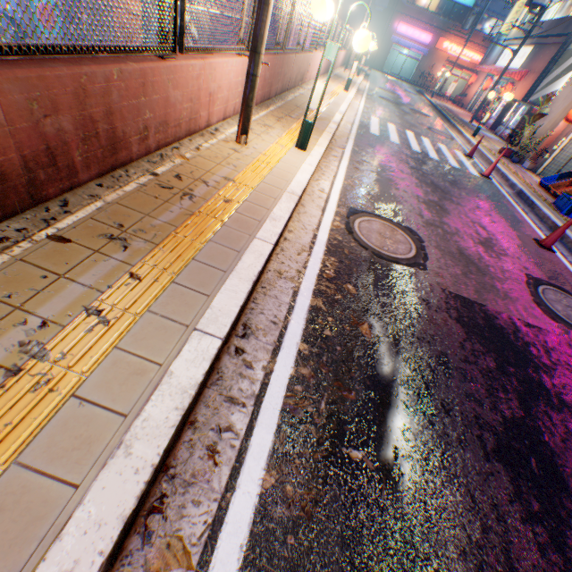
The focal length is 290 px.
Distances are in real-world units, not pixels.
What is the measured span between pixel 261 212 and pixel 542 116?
15.4m

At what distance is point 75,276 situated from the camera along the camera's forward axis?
7.02ft

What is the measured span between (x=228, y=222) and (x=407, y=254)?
2.74 meters

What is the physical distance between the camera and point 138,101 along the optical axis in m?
3.13

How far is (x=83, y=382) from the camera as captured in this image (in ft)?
5.42

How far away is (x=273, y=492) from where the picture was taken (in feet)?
5.64

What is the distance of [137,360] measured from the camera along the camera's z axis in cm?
183

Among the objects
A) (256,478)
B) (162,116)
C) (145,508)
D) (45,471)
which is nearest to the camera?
(45,471)

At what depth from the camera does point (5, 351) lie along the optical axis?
1649mm

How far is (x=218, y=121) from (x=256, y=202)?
8.58 feet

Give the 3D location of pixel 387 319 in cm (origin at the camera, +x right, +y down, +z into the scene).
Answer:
(112, 37, 314)

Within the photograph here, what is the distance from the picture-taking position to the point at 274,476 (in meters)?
1.78

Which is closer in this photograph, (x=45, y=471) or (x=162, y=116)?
(x=45, y=471)

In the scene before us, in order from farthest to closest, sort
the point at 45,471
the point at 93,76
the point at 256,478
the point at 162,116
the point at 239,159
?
the point at 239,159 > the point at 162,116 > the point at 93,76 > the point at 256,478 > the point at 45,471

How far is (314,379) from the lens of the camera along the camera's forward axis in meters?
2.35

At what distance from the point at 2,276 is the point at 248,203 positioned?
2.43m

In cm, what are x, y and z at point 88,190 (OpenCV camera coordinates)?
(-197, -95, 284)

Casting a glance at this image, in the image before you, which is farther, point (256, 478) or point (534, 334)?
point (534, 334)

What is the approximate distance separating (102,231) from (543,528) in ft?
13.6

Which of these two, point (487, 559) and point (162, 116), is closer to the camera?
point (487, 559)

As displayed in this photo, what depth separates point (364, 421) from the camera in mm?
2215

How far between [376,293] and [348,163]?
14.5 ft

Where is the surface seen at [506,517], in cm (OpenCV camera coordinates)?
(155, 163, 201)
